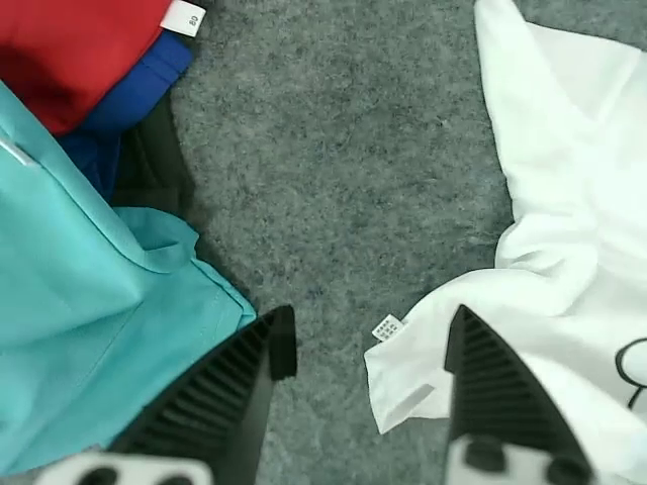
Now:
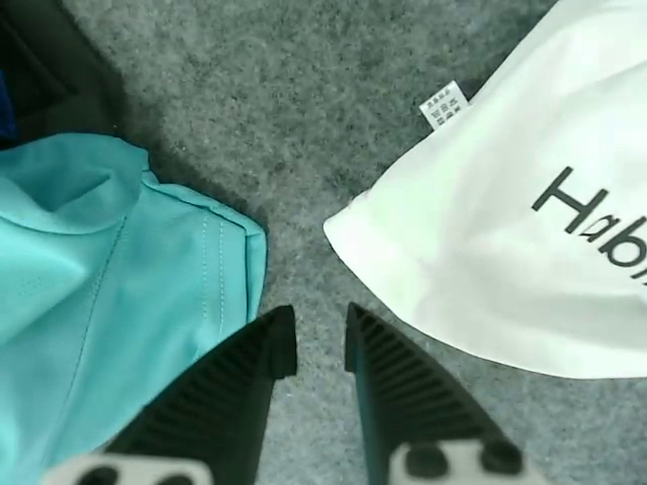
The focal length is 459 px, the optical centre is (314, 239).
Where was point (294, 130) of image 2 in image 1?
[297, 252]
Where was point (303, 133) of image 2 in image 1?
[303, 255]
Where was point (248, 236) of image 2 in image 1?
[243, 315]
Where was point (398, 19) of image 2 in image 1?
[381, 203]
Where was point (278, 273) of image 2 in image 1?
hidden
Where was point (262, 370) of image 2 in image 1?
on the gripper
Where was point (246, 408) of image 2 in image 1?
on the gripper
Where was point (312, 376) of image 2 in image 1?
hidden
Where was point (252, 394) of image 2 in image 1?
on the gripper
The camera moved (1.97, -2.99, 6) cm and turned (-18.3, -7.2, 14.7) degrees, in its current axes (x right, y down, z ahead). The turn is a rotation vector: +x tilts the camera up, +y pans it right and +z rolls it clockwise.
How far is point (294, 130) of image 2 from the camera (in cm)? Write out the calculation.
In image 1: (297, 252)
Lens distortion: small
Without the rotation = (297, 252) rotated by (18.3, 7.2, -14.7) degrees = (340, 99)
Shift in x = 340 - 294 = 46 px
Pixels from centre = 340 - 314 = 26 px
Depth = (focal length * move right - pixels from centre * move ahead) / shift = (459 * 1.97 - 26 * 6) / 46 = (904.23 - 156) / 46 = 748.23 / 46 = 16.3 cm
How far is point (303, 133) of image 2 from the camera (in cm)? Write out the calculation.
In image 1: (303, 255)
Lens distortion: small
Without the rotation = (303, 255) rotated by (18.3, 7.2, -14.7) degrees = (347, 101)
Shift in x = 347 - 303 = 44 px
Pixels from centre = 347 - 314 = 33 px
Depth = (focal length * move right - pixels from centre * move ahead) / shift = (459 * 1.97 - 33 * 6) / 44 = (904.23 - 198) / 44 = 706.23 / 44 = 16.1 cm
